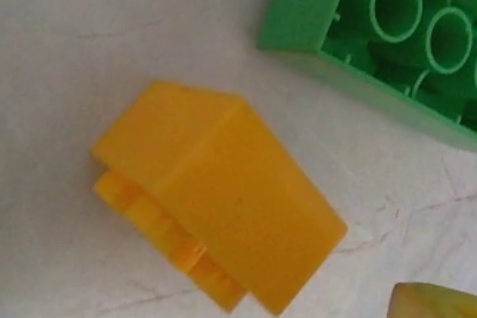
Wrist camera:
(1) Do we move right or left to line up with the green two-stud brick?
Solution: right
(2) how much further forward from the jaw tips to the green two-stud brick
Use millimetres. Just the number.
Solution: 41
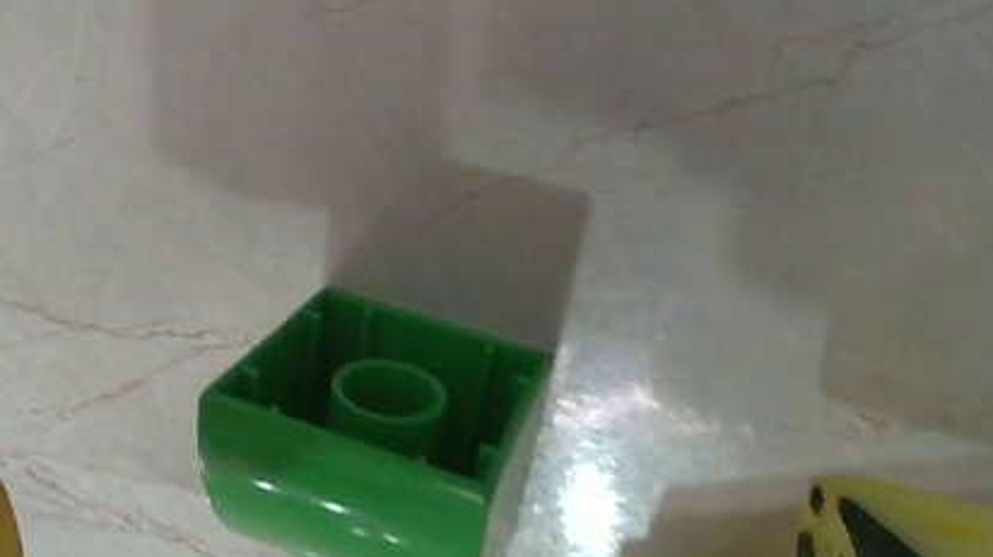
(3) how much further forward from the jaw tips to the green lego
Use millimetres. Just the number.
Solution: 11
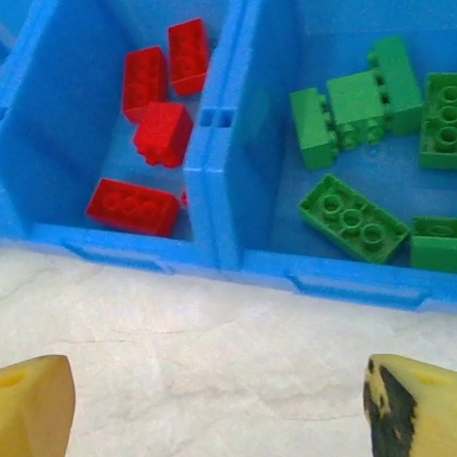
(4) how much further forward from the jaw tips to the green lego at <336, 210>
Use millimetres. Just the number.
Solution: 197
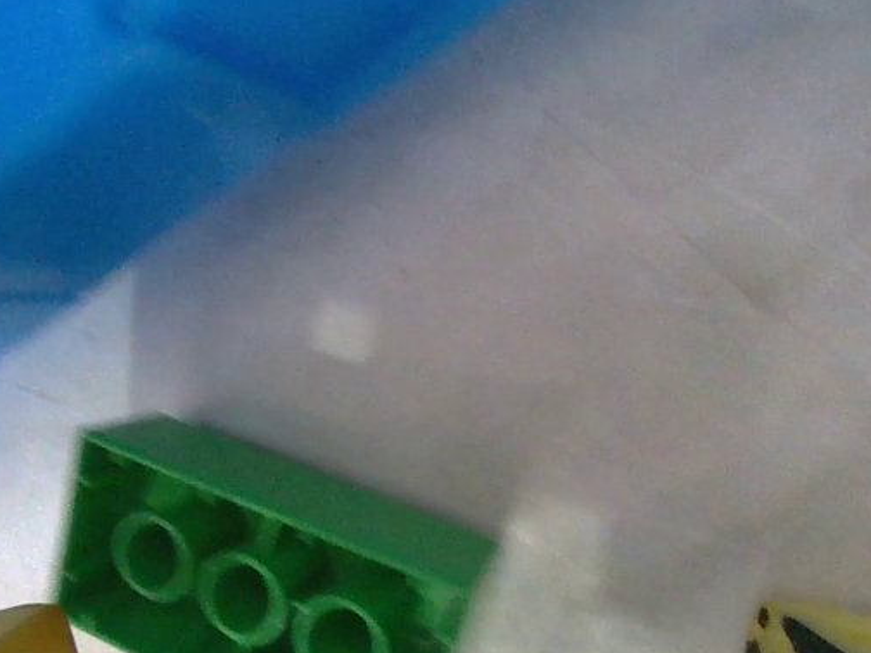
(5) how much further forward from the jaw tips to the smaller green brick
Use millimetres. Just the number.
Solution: 7
